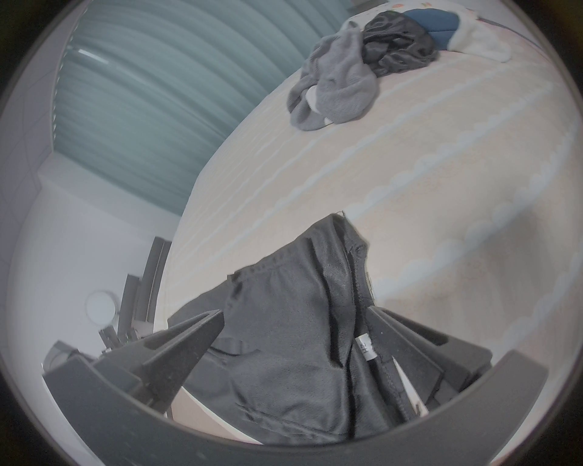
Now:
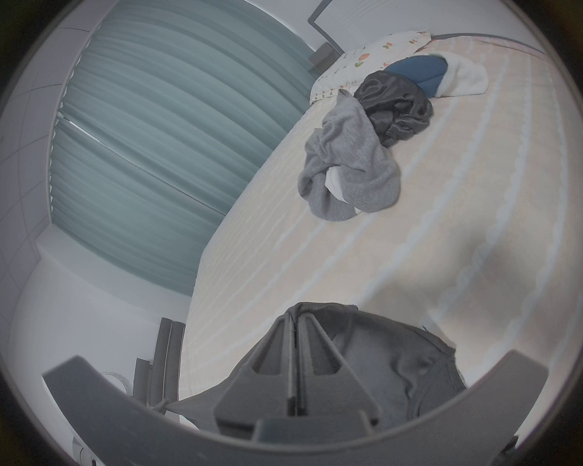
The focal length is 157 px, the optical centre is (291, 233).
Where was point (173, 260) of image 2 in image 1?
[171, 179]
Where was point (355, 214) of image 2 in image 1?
[325, 125]
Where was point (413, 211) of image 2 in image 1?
[374, 123]
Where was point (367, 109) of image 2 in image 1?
[366, 38]
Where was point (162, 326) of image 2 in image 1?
[154, 245]
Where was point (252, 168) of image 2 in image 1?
[261, 92]
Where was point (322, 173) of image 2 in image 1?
[308, 88]
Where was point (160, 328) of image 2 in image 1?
[152, 247]
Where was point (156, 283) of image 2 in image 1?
[153, 202]
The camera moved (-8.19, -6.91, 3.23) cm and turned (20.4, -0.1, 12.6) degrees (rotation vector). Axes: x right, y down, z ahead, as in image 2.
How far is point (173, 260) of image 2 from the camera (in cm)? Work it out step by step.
Match in image 1: (171, 179)
Lens distortion: too large to triangulate
Depth ≈ 171.8 cm
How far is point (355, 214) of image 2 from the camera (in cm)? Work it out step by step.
Match in image 1: (325, 125)
Lens distortion: too large to triangulate
Depth ≈ 25.0 cm
